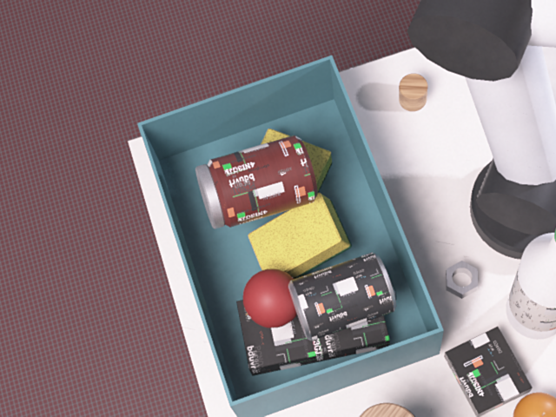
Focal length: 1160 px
<question>Give me the depth of pixel (554, 242).</question>
<answer>1.20 meters</answer>
<question>Give me the depth of the cylinder near (413, 92).</question>
<answer>1.53 meters</answer>
<question>Give me the depth of the sponge near (301, 238).</question>
<answer>1.44 meters</answer>
<question>Give me the depth of pixel (410, 364).</question>
<answer>1.45 meters</answer>
<question>Give me the depth of pixel (176, 334).</question>
<answer>2.42 meters</answer>
<question>Give me the depth of the jar near (257, 182).</question>
<answer>1.38 meters</answer>
